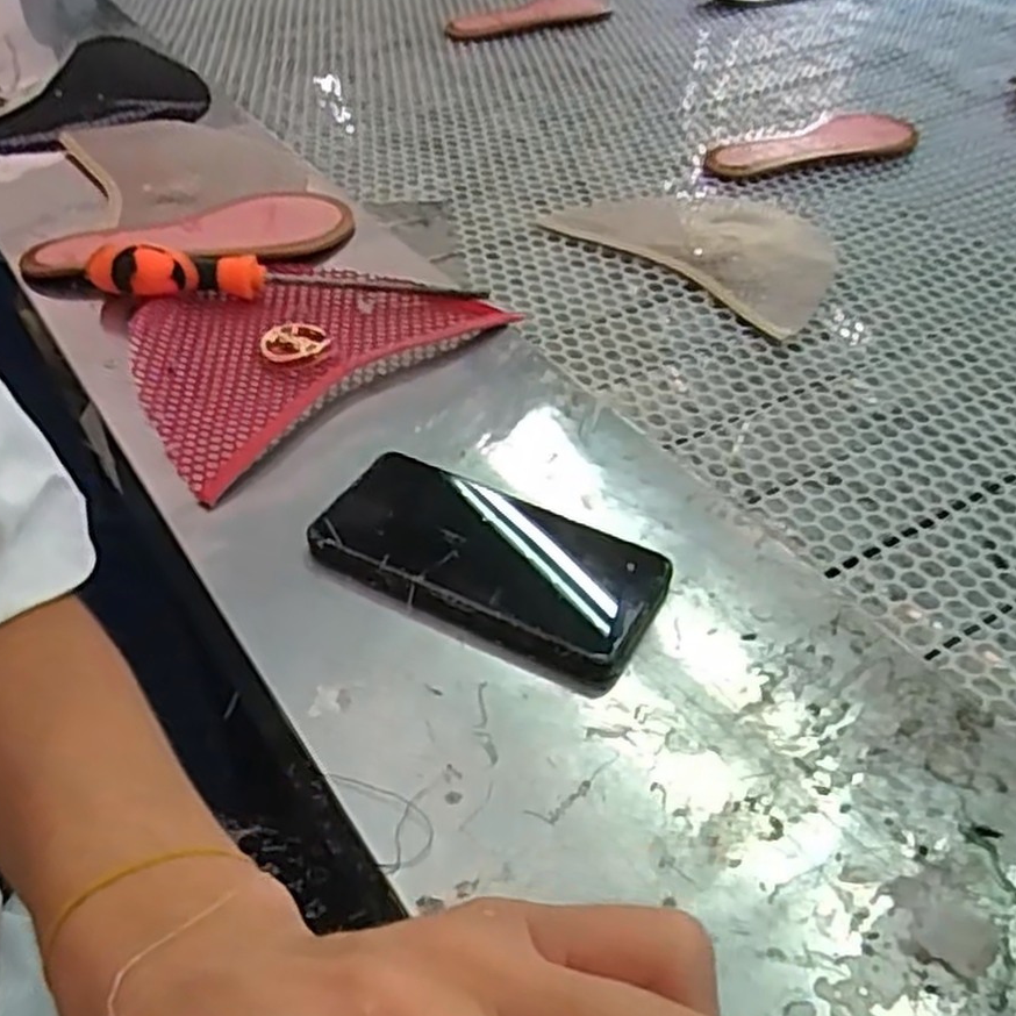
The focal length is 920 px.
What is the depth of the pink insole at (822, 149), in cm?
83.0
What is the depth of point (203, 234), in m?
0.626
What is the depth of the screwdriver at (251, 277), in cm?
60.4
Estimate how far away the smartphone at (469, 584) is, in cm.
44.2
